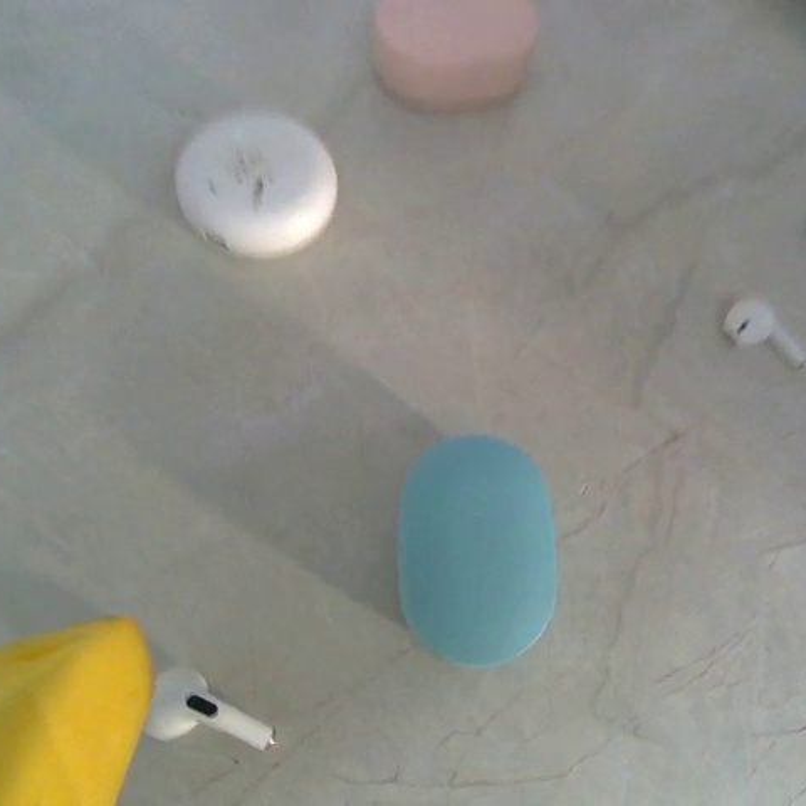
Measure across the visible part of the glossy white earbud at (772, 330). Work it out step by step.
True span: about 2.9 cm
Opposite edges: (727, 313), (800, 342)
Apparent span = sqrt((800 - 727)^2 + (342 - 313)^2) = 79 px
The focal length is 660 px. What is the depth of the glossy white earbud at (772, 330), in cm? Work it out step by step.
Depth = focal length * true span / apparent span = 660 * 2.9 / 79 = 24.2 cm
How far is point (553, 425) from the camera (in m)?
0.210
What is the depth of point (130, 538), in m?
0.179
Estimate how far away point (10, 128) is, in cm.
21.8
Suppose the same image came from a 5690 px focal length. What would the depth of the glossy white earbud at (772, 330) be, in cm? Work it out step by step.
Depth = focal length * true span / apparent span = 5690 * 2.9 / 79 = 208.9 cm
